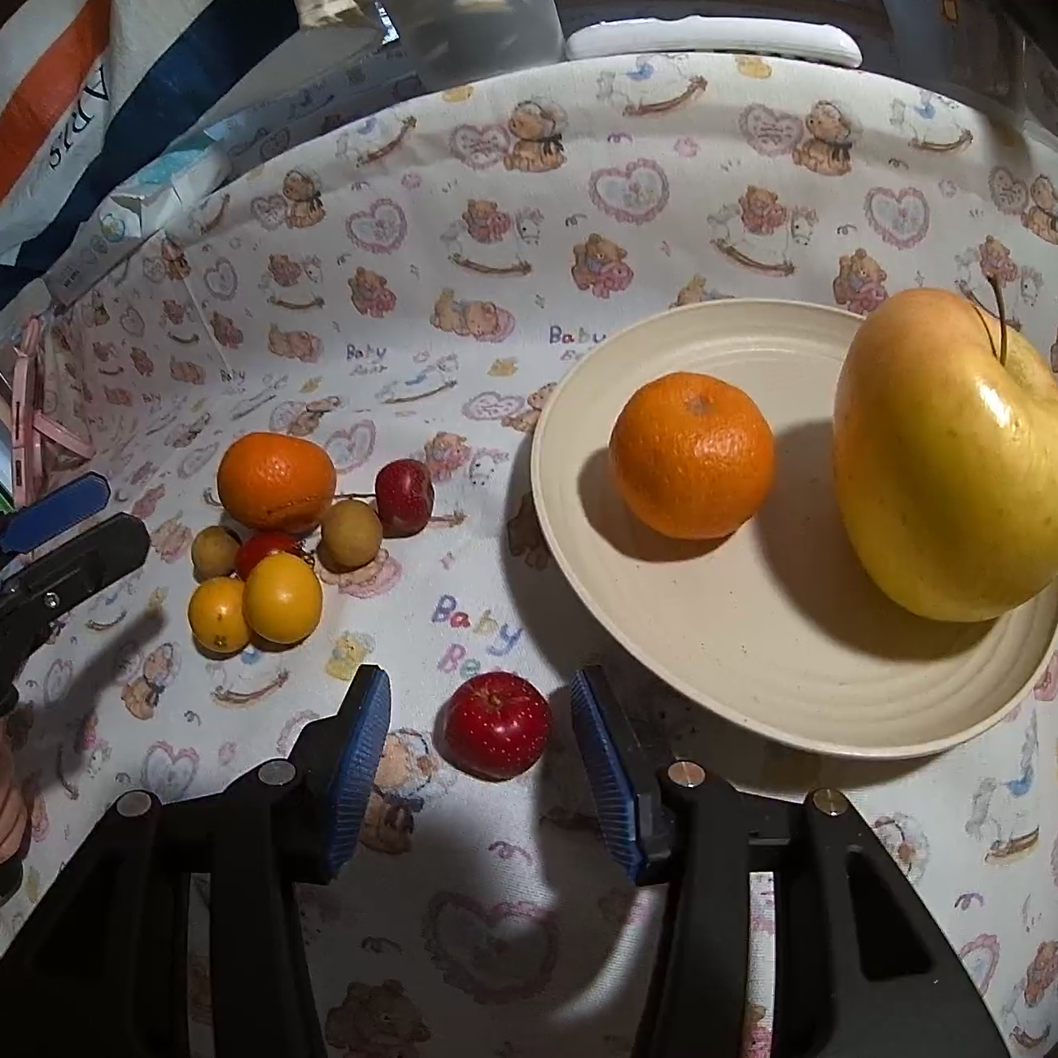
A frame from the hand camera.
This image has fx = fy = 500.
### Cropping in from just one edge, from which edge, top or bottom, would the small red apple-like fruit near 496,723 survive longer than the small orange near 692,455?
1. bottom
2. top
2. top

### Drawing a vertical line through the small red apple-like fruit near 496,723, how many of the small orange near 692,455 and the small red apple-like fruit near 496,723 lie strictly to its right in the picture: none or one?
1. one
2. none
1. one

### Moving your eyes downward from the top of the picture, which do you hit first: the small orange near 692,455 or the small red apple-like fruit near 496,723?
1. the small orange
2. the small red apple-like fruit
1. the small orange

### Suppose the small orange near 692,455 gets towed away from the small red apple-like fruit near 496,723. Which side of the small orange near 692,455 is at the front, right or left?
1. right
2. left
1. right

